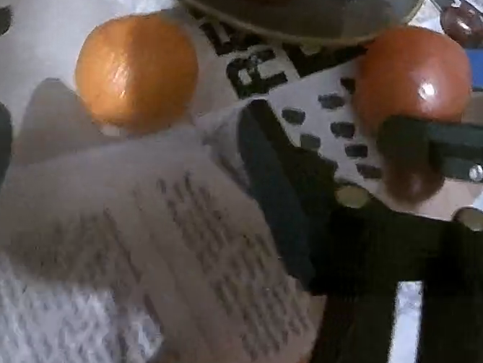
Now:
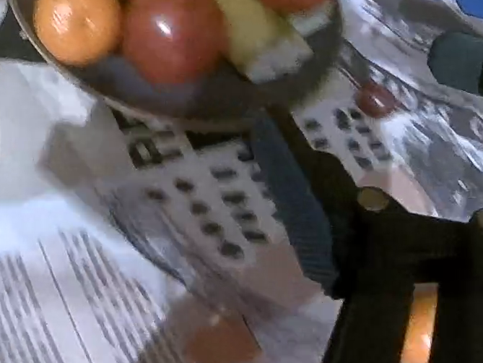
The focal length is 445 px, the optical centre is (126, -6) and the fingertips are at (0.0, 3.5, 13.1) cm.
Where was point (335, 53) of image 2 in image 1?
out of view
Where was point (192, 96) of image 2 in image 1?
[294, 11]
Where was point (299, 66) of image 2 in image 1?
out of view
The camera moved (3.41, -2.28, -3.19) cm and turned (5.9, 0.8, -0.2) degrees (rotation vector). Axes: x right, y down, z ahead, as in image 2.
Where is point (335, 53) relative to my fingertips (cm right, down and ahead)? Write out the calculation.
Match in image 1: out of view, so can't triangulate
Estimated depth ≈ 22.0 cm
Right of the camera ≈ 11.3 cm
Down from the camera ≈ 3.2 cm
From the fingertips = (right, down, depth) - fingertips = (11.3, 3.2, 22.0) - (0.0, 3.5, 13.1) = (11.3, -0.3, 8.9) cm
Would closing now pinch that exact spot? no
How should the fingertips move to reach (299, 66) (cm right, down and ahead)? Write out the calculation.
Match in image 1: out of view, so can't triangulate
Estimated depth ≈ 22.0 cm
Right of the camera ≈ 9.1 cm
Down from the camera ≈ 3.8 cm
From the fingertips = (right, down, depth) - fingertips = (9.1, 3.8, 22.0) - (0.0, 3.5, 13.1) = (9.1, 0.3, 8.9) cm
Would closing now pinch that exact spot? no
